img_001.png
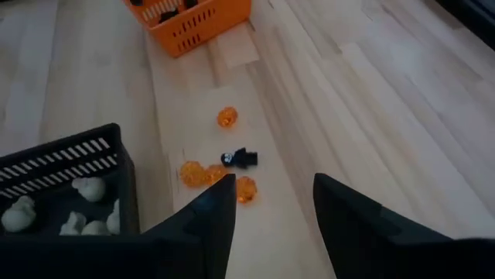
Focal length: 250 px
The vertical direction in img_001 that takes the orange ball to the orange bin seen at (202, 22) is up.
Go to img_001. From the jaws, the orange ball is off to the left as seen in the photo.
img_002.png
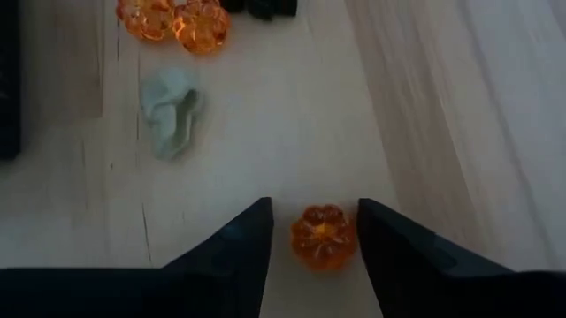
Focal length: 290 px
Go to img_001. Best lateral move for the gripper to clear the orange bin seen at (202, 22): right.
